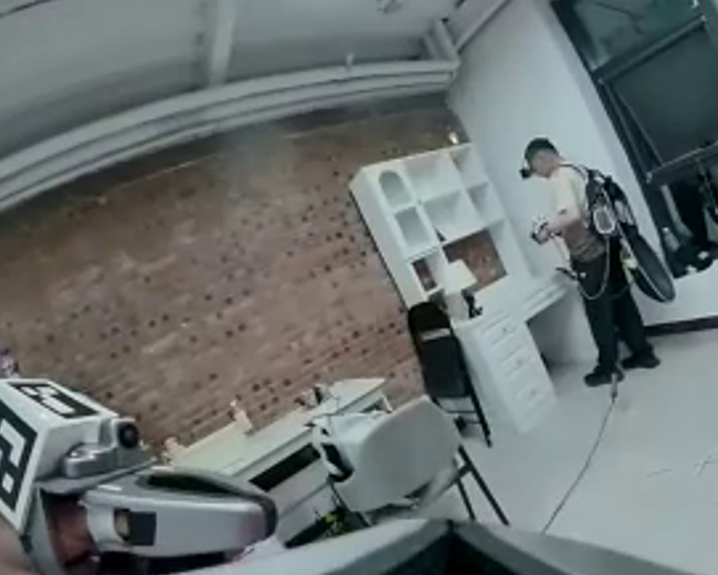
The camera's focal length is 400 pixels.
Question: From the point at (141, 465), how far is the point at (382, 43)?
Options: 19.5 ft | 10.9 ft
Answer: 10.9 ft

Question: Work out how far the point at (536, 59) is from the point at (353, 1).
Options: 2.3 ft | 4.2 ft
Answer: 4.2 ft

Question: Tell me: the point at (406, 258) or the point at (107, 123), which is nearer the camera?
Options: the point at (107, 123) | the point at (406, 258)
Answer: the point at (107, 123)

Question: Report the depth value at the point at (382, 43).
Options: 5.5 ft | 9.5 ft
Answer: 9.5 ft

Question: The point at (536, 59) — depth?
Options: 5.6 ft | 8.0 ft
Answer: 8.0 ft

